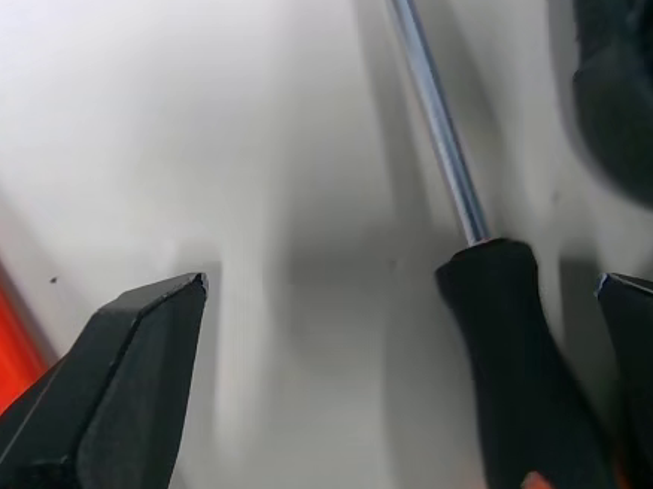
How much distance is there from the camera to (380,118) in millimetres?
112

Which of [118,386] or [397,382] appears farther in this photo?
[397,382]

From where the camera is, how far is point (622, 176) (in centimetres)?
10.3

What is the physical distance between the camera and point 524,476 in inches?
3.38

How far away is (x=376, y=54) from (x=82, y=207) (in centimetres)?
6.3

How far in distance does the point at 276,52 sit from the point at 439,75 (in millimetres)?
31

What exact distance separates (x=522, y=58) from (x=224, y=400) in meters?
0.086

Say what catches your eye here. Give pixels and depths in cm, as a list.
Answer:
- long screwdriver [501, 352]: 9.0 cm

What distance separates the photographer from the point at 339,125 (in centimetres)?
11.2

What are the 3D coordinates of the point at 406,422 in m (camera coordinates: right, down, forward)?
(0.014, 0.032, 0.104)

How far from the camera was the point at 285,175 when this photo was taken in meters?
0.112

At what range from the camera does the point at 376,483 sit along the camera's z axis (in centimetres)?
10.3

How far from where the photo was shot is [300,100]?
11.3 centimetres

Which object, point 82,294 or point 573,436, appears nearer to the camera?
point 573,436

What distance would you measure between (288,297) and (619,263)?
62mm

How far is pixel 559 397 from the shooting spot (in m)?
0.087

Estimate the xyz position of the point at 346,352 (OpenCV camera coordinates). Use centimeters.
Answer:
(0.4, 2.0, 10.7)
